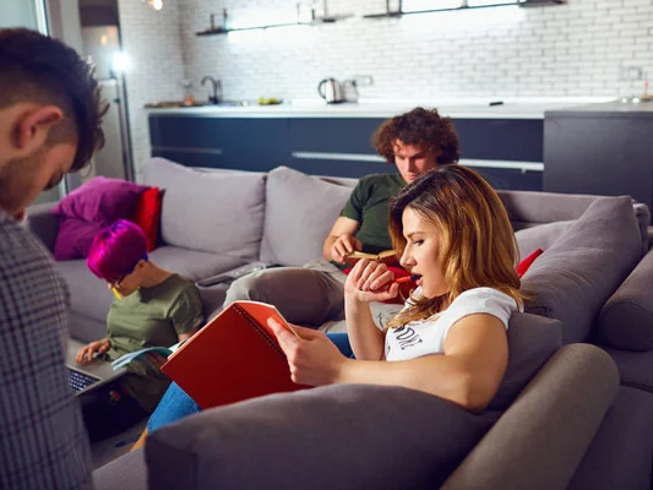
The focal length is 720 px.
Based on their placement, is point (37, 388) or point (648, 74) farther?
point (648, 74)

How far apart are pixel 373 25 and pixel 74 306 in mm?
4237

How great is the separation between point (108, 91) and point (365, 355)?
5144 millimetres

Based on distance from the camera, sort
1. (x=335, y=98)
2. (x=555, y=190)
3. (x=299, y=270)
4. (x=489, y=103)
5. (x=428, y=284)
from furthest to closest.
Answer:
1. (x=335, y=98)
2. (x=489, y=103)
3. (x=555, y=190)
4. (x=299, y=270)
5. (x=428, y=284)

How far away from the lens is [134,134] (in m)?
7.90

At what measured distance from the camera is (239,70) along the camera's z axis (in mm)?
7941

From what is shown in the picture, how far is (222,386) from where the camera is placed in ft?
5.18

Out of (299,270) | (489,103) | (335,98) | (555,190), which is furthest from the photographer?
(335,98)

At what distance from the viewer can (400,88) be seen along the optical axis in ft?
22.0

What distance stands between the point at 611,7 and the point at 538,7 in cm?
57

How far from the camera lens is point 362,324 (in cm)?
165

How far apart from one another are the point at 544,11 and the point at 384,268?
491cm

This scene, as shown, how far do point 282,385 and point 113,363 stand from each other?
3.84 ft

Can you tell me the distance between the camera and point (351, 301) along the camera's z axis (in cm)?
160

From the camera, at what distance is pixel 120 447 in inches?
103

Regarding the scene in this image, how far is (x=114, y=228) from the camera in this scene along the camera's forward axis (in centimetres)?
264

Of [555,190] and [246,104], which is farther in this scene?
[246,104]

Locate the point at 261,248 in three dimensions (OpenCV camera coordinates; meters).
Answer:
(-0.34, 0.02, 3.75)

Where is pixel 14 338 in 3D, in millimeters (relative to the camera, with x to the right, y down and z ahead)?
(-365, 110, 847)

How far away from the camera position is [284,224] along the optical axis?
355cm

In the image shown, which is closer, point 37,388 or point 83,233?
point 37,388

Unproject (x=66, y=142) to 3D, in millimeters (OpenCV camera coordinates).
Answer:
(-366, -144, 1021)

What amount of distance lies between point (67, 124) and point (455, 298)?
2.70ft
